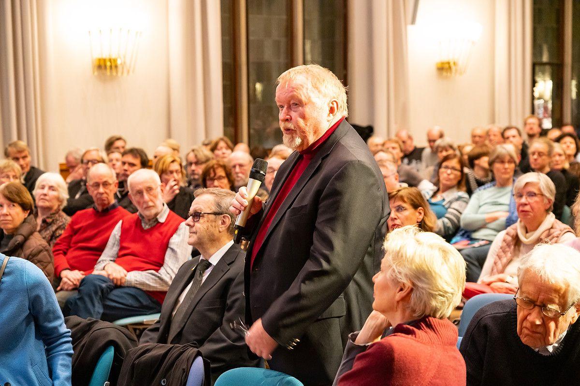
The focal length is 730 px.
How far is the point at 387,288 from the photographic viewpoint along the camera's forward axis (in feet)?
6.15

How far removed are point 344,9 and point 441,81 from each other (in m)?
1.73

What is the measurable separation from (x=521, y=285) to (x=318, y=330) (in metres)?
0.63

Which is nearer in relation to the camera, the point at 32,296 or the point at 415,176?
the point at 32,296

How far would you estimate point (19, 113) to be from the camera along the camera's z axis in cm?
830

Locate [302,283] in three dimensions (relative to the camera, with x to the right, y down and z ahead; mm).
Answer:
(38, 266, 2141)

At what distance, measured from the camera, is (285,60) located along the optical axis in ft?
32.6

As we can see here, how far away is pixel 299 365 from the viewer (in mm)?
2316

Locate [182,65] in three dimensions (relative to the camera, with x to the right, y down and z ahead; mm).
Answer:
(-1330, -1581, 9008)

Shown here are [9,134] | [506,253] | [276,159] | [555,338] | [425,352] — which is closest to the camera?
[425,352]

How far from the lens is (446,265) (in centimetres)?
184

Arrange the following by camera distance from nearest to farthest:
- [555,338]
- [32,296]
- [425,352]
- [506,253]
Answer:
1. [425,352]
2. [555,338]
3. [32,296]
4. [506,253]

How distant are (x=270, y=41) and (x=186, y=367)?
785 centimetres

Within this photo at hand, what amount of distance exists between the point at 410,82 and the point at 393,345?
348 inches

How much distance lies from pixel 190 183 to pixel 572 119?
7015mm

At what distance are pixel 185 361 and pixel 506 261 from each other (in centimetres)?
229

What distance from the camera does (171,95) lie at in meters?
9.11

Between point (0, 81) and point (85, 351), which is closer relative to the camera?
point (85, 351)

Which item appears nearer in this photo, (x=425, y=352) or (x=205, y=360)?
(x=425, y=352)

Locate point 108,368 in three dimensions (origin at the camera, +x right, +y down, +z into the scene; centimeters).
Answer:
(-66, 64, 265)

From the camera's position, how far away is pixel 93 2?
8.77 metres

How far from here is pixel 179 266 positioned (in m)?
4.35

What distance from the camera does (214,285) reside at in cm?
316
